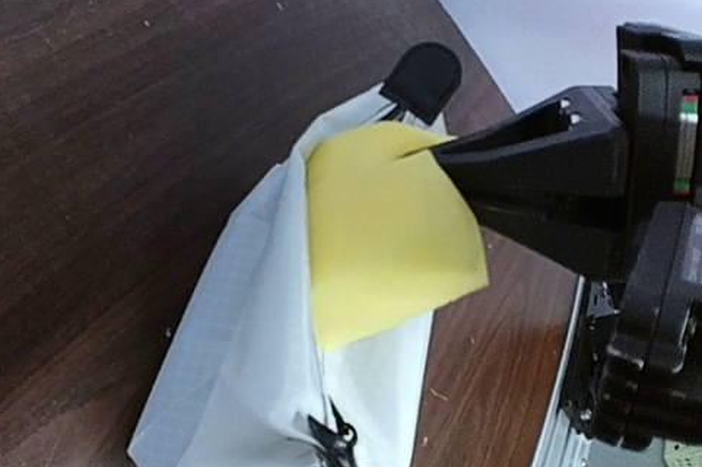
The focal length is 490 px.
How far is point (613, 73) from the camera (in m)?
0.483
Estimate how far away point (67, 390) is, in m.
0.160
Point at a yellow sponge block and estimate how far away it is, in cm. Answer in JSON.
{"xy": [394, 232], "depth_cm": 14.1}
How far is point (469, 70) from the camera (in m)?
0.477
